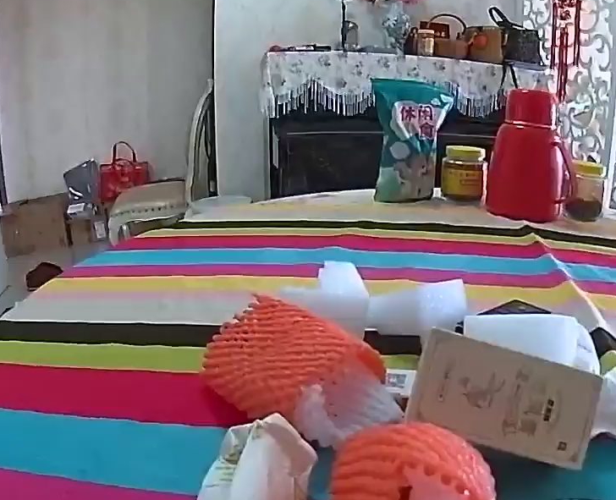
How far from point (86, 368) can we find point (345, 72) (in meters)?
2.356

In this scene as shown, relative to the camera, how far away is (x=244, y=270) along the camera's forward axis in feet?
2.014

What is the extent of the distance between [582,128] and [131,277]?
2.549 metres

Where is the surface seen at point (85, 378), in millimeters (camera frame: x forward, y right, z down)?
(382, -180, 94)

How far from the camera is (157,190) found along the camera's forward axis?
3.162m

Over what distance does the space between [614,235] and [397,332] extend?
60.7cm

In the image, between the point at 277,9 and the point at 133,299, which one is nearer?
the point at 133,299

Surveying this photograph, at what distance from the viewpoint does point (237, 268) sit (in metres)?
0.621

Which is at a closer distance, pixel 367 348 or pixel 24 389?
pixel 367 348

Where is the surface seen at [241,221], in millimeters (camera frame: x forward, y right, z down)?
(853, -109, -49)

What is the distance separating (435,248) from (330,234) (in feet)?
0.504

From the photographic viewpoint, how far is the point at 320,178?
8.712ft

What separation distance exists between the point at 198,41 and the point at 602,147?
3015mm

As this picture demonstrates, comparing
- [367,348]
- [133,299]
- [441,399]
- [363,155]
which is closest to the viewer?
[441,399]

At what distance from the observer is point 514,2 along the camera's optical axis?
2833 mm

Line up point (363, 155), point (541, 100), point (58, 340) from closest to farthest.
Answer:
point (58, 340), point (541, 100), point (363, 155)

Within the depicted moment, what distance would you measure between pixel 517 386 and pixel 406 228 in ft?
1.828

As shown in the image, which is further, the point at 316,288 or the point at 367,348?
the point at 316,288

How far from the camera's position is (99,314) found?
506 millimetres

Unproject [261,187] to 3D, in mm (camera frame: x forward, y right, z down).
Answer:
(2917, -260, -356)

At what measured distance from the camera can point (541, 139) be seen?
0.823 m

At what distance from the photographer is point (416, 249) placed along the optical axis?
0.679 metres

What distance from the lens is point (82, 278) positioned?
0.622 metres
